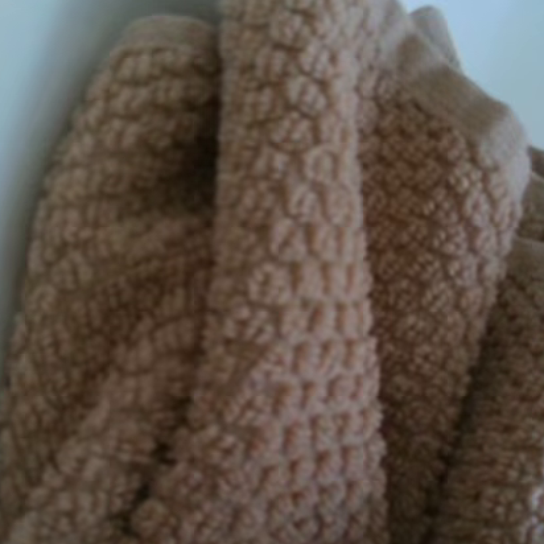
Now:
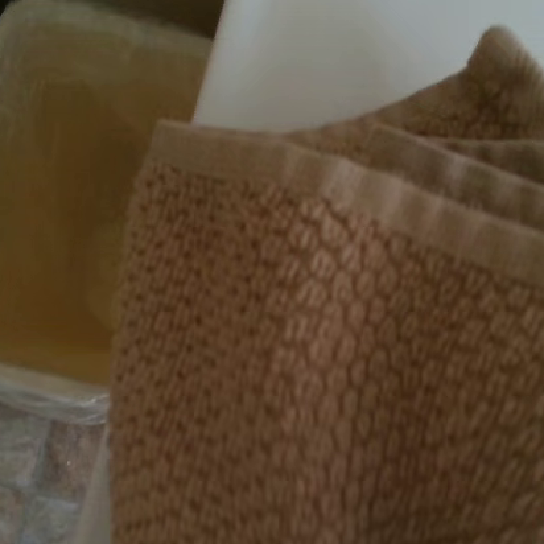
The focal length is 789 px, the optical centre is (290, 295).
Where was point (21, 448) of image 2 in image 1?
out of view
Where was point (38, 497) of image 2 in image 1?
out of view
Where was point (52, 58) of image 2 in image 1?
out of view
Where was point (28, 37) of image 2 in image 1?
out of view
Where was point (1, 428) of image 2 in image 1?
out of view
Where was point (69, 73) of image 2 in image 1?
out of view
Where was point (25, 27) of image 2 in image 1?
out of view
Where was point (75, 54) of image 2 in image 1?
out of view
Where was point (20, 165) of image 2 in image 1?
out of view
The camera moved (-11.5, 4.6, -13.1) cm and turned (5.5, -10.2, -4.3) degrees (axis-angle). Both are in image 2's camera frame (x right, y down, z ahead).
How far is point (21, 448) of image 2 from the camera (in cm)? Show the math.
In image 1: out of view, so can't triangulate
Estimated depth ≈ 104.7 cm
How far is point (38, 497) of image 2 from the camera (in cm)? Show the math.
In image 1: out of view, so can't triangulate
Estimated depth ≈ 104.3 cm
